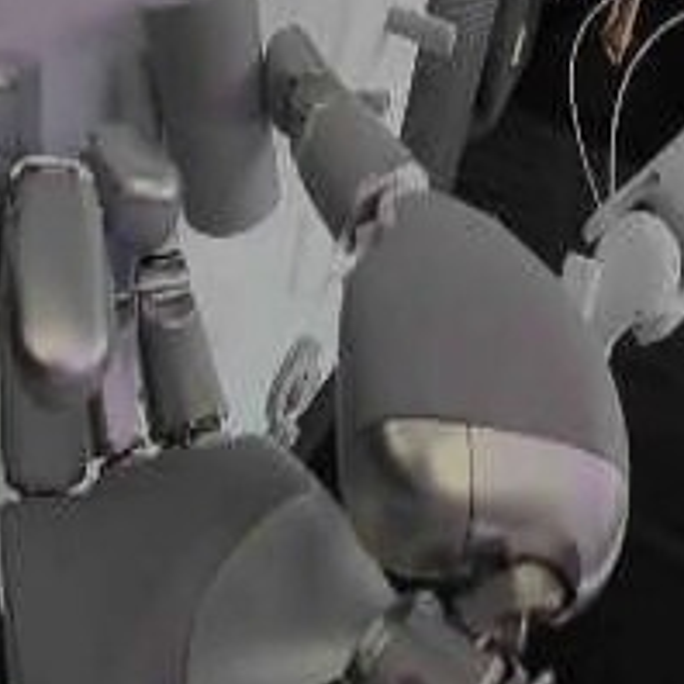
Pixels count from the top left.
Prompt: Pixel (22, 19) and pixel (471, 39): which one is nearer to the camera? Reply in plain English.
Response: Pixel (22, 19), by the look of it.

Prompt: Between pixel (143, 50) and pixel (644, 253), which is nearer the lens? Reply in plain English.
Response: Pixel (143, 50), I think.

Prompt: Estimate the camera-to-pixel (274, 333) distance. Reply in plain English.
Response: Close to 0.31 m.

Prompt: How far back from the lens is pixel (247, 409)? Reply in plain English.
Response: Approximately 0.32 m.

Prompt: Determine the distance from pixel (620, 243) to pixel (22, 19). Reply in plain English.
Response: approx 0.42 m

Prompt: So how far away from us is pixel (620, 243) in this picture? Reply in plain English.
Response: It's about 0.36 m away.

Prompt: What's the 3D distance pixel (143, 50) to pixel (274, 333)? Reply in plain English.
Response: Roughly 0.20 m.

